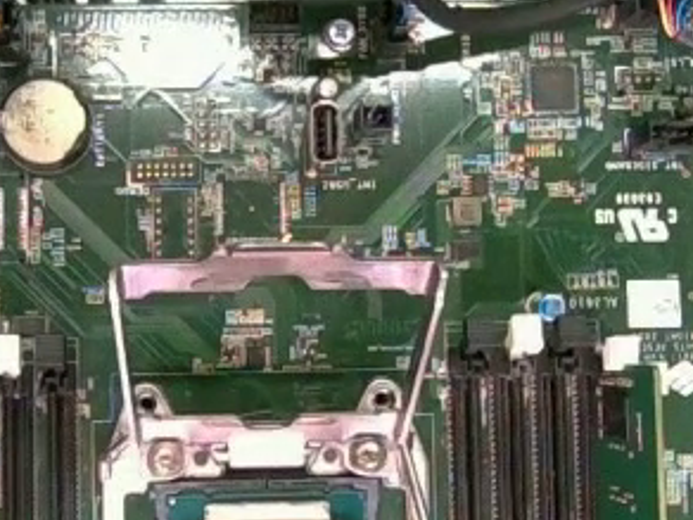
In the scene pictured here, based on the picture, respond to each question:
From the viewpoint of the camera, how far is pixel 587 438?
22.5 cm

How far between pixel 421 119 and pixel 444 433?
7.5 cm

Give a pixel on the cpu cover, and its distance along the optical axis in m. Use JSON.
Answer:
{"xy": [281, 267], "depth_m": 0.219}

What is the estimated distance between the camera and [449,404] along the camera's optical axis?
225 mm

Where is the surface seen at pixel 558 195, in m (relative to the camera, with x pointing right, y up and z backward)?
(0.050, 0.015, -0.236)

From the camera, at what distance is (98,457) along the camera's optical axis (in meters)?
0.212

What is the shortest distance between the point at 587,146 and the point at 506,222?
2.8cm

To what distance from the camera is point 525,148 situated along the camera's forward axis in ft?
0.774

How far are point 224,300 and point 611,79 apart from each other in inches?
4.29

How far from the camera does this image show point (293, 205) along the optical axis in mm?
226

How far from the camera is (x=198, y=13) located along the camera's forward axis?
227mm

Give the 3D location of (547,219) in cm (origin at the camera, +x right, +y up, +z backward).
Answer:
(4.8, 1.0, -23.5)

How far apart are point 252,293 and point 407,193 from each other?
44 mm

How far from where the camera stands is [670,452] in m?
0.234

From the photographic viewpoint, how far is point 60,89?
215 millimetres
